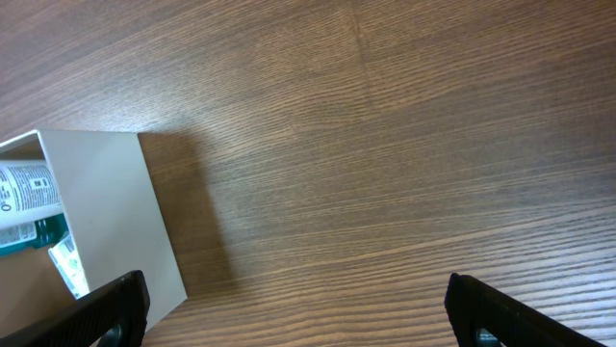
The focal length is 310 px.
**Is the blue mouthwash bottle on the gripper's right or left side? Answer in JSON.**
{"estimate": "left"}

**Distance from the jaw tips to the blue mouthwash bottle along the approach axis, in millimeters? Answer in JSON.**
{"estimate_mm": 188}

